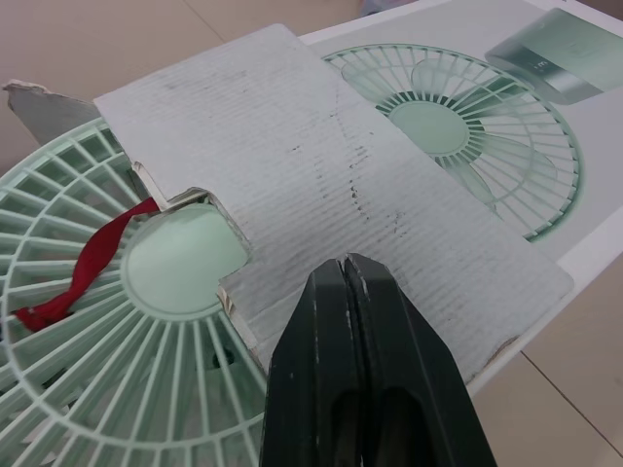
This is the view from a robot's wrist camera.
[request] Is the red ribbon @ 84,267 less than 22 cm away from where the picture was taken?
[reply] Yes
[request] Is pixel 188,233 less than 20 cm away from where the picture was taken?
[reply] Yes
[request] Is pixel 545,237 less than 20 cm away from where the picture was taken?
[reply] Yes
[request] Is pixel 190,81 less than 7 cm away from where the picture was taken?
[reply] No
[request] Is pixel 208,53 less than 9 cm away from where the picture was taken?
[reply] No
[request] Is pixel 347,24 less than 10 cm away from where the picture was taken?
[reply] No
